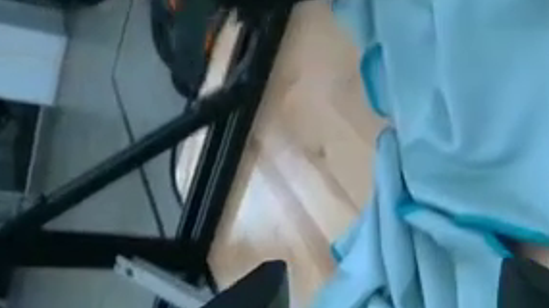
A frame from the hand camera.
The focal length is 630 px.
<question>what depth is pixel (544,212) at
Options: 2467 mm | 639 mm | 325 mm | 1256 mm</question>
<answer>325 mm</answer>
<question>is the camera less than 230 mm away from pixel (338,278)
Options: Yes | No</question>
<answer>No</answer>
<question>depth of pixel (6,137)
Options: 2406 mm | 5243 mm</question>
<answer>5243 mm</answer>
